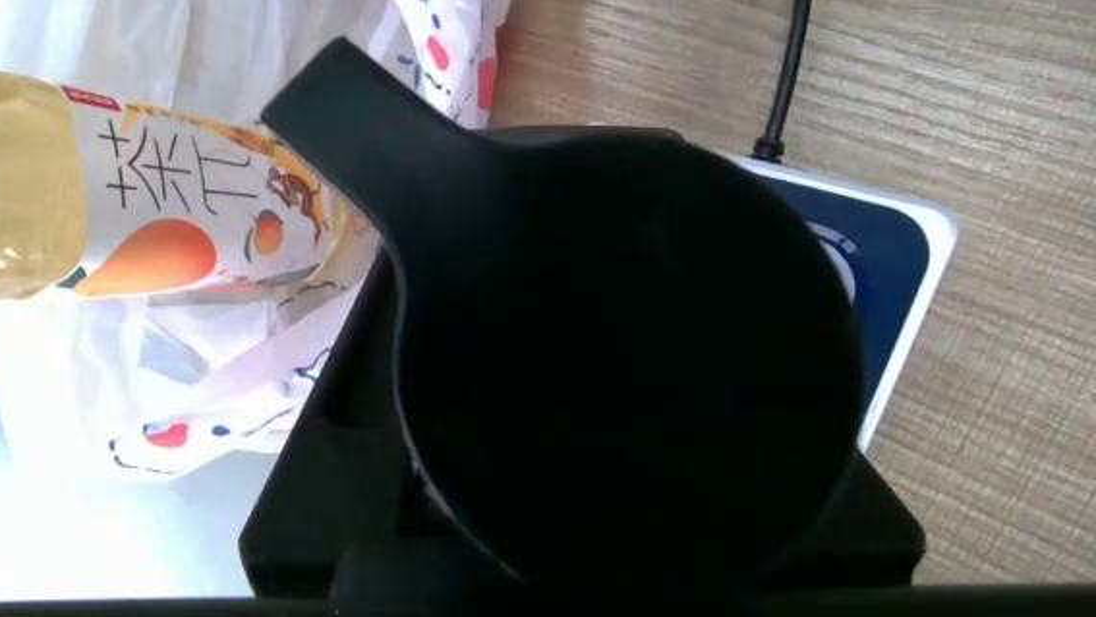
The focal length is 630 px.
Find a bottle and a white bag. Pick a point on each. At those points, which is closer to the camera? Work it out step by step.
Bottle: pixel (41, 184), depth ≈ 17.0 cm
White bag: pixel (171, 14), depth ≈ 31.3 cm
Comparison: 17.0 < 31.3
Closer to the camera: bottle
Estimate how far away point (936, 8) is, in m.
0.201
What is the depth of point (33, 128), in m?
0.171
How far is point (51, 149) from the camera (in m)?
0.172
